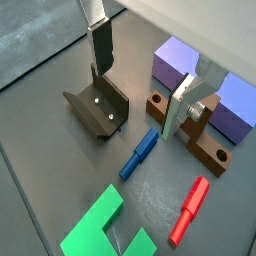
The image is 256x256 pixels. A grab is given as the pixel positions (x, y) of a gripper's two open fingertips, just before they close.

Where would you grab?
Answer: [[177, 199], [200, 223]]

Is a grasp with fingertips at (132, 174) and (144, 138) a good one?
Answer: No

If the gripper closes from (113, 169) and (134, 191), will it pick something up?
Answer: No

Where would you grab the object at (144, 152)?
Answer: [[130, 146], [147, 165]]

